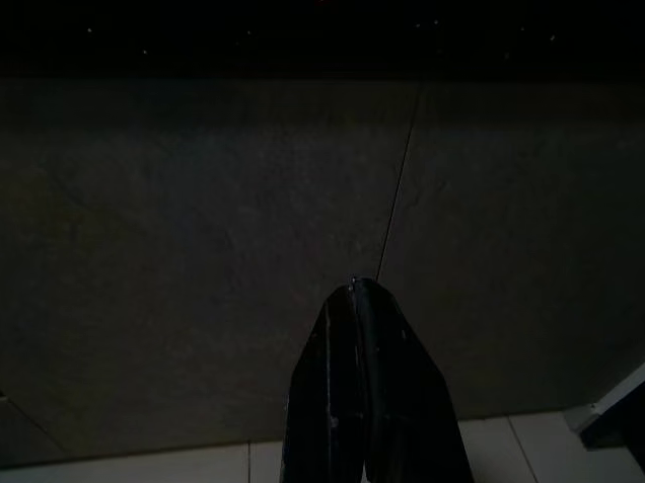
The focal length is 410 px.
I want to know how far the surface at 570,291 is from the camera. Give it in cm. Leave out the unit.
53.9
Please report the distance between the lens and the surface at 155,258. Give it in cm. Leave out the unit.
39.9
How far back is the surface at 273,280 relative to the surface at 122,98, as seen by the camera? Give it in cm. Leave out the unit.
15.7
What's farther from the viewpoint: the surface at 54,95 or the surface at 166,292?
surface at 166,292
Checking: how far is the surface at 420,279 from my camera right now? Give it in cm. Leave out the unit.
47.9
